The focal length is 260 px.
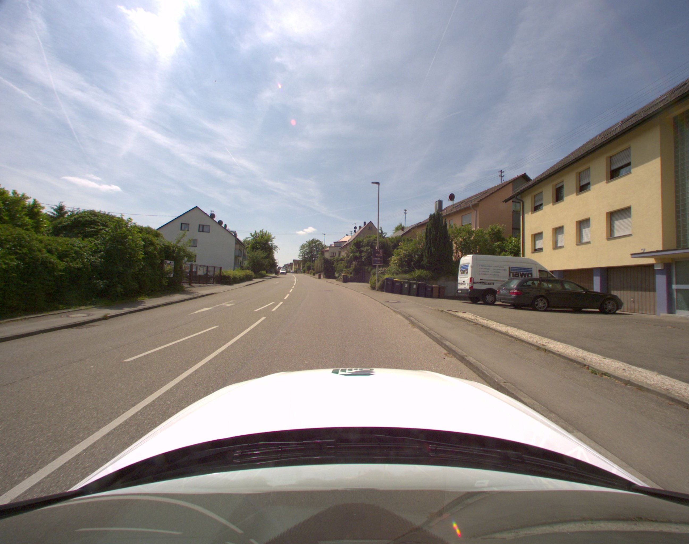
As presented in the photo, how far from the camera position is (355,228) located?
6583 cm

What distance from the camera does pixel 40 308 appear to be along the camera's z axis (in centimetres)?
912

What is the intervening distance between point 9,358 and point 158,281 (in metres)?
11.2

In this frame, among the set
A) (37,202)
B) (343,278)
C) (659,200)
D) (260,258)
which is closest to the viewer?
(659,200)

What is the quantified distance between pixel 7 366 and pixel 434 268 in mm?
19386

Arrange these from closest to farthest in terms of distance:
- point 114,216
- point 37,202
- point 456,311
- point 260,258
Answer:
point 456,311 → point 114,216 → point 37,202 → point 260,258

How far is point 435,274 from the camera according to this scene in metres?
19.6

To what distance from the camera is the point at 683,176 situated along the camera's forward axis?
1007 centimetres

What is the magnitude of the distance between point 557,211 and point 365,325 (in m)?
15.7

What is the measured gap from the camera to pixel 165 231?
142 feet

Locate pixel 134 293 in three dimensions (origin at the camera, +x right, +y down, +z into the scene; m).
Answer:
(-11.39, 1.20, 13.67)

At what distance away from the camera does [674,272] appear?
10.1 meters

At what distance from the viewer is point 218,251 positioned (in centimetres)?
4541

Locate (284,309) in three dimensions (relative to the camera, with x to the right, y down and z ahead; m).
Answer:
(-2.87, 1.67, 11.35)

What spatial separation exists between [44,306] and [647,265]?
24.0m

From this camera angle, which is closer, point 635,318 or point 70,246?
point 635,318

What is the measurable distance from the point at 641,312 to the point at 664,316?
156 centimetres

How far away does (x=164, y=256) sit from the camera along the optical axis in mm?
16348

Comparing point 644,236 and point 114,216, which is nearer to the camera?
point 644,236

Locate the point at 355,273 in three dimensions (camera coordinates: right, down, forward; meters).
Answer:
(0.81, 0.41, 33.62)

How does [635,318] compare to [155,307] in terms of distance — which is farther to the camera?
[155,307]

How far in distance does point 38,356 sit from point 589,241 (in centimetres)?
2122

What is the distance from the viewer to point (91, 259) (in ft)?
37.6
